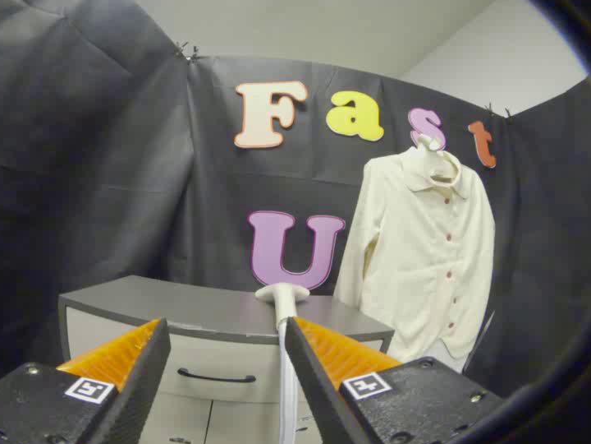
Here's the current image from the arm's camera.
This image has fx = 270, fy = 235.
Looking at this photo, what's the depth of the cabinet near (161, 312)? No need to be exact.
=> 0.35m
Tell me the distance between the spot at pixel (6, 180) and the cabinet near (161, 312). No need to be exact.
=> 0.39m
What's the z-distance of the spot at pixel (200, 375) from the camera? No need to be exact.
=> 0.31m
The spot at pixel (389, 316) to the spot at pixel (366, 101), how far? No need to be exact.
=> 0.96m
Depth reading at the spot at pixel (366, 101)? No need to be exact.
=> 1.03m
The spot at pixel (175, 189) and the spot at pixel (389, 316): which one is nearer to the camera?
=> the spot at pixel (389, 316)
